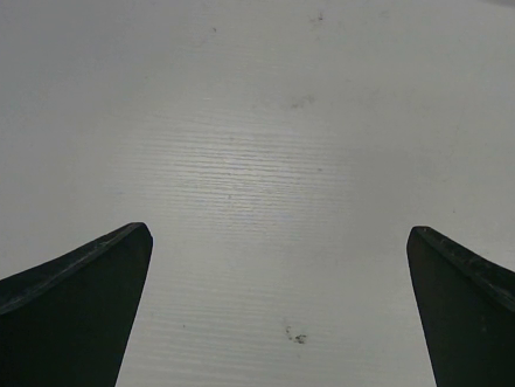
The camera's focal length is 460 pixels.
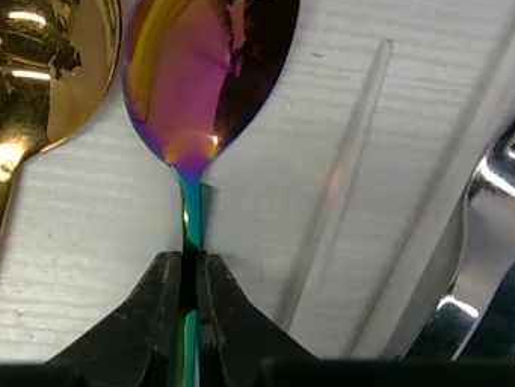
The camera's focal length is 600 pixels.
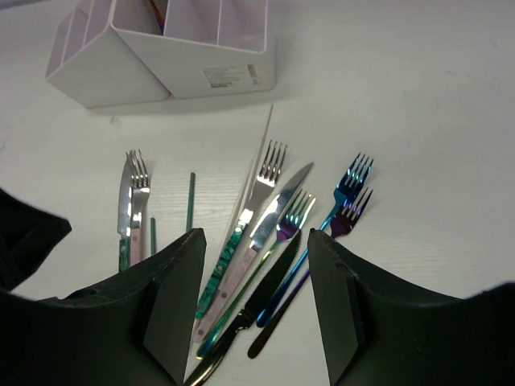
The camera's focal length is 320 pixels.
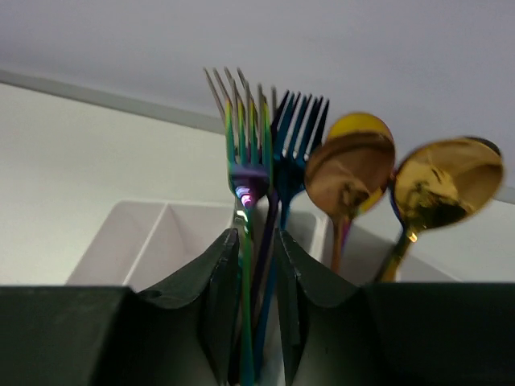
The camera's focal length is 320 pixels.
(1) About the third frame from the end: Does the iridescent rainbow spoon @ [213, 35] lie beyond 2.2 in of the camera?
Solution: Yes.
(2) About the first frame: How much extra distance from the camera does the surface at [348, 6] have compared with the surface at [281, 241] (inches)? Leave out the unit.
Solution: 2.2
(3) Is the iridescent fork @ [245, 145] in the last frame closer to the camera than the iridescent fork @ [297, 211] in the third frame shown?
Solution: Yes.
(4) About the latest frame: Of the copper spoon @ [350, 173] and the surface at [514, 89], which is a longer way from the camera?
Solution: surface at [514, 89]
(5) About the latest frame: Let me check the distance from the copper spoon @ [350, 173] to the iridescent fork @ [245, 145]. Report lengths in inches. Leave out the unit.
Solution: 2.1
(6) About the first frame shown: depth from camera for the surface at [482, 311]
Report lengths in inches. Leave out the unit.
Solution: 3.5
